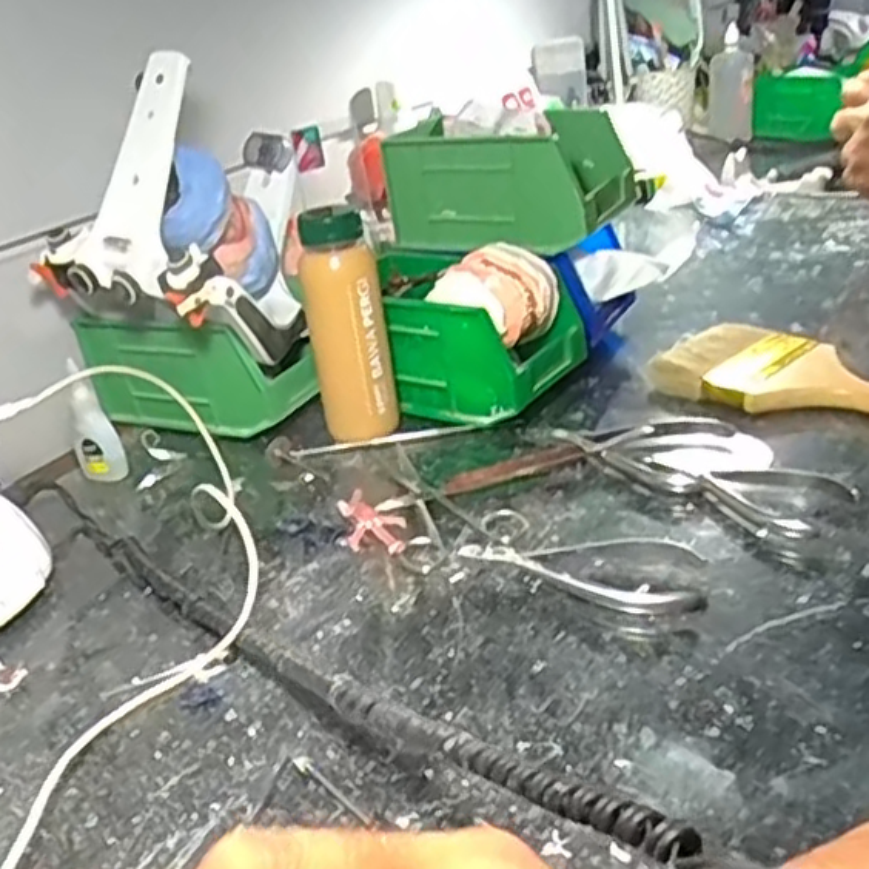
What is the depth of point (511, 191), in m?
0.68
